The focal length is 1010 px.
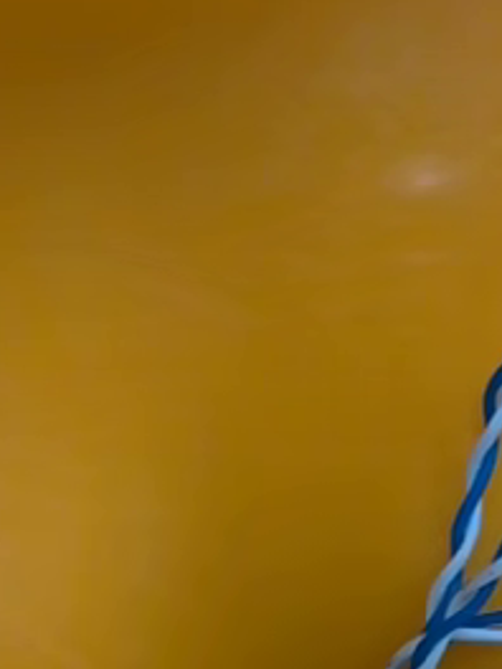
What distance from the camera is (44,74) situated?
89 mm

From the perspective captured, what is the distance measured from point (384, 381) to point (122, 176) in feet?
0.092

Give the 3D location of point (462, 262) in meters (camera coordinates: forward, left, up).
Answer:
(0.087, -0.018, 0.006)

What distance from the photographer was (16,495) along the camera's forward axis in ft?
0.300

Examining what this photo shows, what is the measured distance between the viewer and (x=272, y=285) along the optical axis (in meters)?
0.088

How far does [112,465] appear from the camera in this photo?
0.090 metres

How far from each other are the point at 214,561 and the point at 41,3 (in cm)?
4.9

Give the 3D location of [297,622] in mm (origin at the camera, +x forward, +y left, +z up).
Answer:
(90, -4, -26)

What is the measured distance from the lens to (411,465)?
0.088 meters

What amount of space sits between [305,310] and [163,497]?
0.069ft

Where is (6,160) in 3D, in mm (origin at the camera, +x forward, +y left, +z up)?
(90, 20, 14)

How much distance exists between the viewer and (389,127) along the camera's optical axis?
0.086m

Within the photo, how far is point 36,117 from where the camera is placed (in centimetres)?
8.9

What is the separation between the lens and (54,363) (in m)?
0.090

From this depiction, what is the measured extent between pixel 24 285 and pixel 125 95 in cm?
1.8

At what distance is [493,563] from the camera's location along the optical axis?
0.088m
